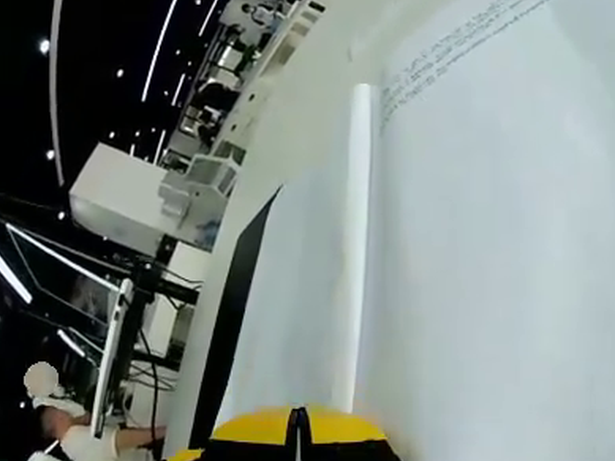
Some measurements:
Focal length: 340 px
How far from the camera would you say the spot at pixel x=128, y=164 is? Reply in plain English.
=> The spot at pixel x=128, y=164 sits about 4.203 metres away.
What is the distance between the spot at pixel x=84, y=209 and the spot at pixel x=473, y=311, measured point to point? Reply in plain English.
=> Straight line: 4.989 metres.
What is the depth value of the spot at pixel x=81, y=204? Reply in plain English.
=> It's about 3.843 metres away.
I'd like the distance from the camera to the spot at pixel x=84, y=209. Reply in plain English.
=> Roughly 3.931 metres.
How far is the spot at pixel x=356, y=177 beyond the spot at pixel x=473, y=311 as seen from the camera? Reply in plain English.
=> by 0.097 metres
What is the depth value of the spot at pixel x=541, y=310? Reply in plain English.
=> Approximately 0.063 metres.
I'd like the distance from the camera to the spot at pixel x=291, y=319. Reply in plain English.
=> I'd say 0.193 metres.
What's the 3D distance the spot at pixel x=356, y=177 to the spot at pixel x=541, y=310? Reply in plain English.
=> That's roughly 0.128 metres.
